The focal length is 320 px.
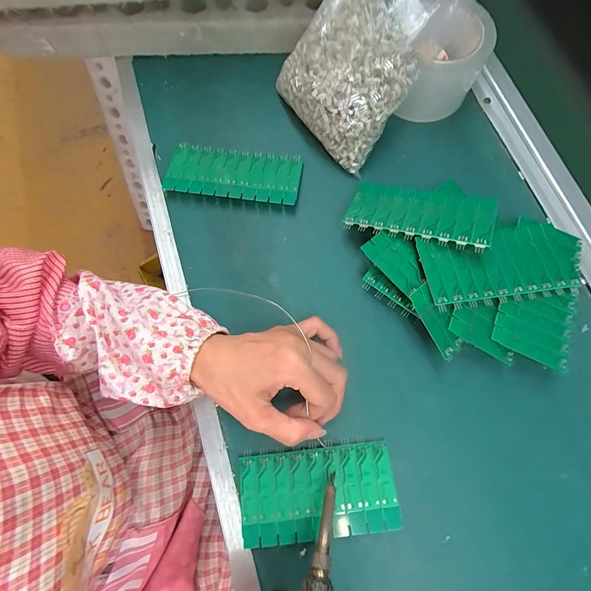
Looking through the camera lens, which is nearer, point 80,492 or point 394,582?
point 80,492

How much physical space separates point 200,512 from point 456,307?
36.7 centimetres

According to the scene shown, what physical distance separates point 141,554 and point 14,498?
0.736 feet

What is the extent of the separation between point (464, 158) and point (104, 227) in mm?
1378

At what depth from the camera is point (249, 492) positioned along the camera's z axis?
257 millimetres

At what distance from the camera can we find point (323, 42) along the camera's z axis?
284 millimetres

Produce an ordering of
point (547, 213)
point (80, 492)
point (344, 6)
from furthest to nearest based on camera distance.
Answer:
point (547, 213) > point (344, 6) > point (80, 492)

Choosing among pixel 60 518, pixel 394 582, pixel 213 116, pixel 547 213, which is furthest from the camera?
pixel 213 116

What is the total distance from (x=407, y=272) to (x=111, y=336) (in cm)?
25.3

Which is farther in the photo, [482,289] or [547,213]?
[547,213]

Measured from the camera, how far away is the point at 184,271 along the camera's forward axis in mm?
316

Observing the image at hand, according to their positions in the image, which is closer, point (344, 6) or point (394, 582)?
point (394, 582)

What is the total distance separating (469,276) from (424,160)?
153mm

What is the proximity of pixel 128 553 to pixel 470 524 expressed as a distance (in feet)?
1.09

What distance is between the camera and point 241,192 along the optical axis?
0.32 m

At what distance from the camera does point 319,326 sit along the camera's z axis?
28.2 cm

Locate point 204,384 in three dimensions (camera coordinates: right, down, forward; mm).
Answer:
(-68, 67, 237)

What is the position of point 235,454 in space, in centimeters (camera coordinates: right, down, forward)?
(-5.1, 13.6, 27.0)

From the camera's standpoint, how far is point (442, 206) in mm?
287

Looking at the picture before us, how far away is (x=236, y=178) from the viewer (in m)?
0.33

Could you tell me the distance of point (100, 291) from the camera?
10.16 inches

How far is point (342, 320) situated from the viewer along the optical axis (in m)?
0.30

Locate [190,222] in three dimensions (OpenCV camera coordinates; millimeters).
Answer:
(-110, -77, 334)
